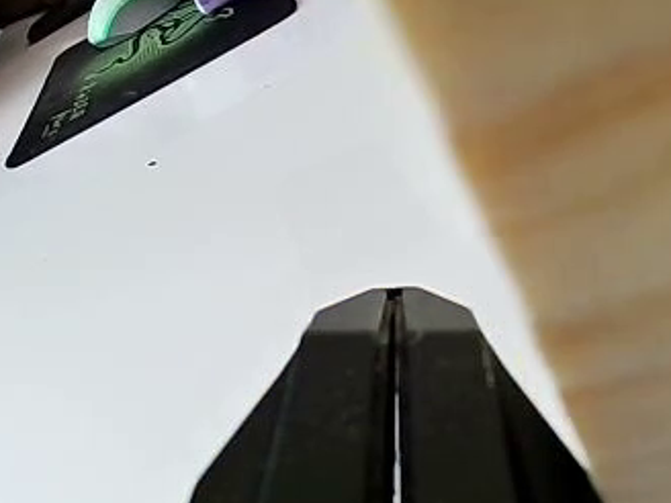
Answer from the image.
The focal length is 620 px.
closest between the spot at pixel (x=283, y=93) and the spot at pixel (x=166, y=50):
the spot at pixel (x=283, y=93)
closest between the spot at pixel (x=17, y=56) and the spot at pixel (x=283, y=381):
the spot at pixel (x=283, y=381)
closest between the spot at pixel (x=269, y=64) and the spot at pixel (x=629, y=348):
the spot at pixel (x=629, y=348)
the spot at pixel (x=166, y=50) → the spot at pixel (x=283, y=93) length:
20.9 cm
the spot at pixel (x=131, y=62) z-depth:
53.1 cm
the spot at pixel (x=131, y=62) to the spot at pixel (x=629, y=348) dist:
53.0 cm
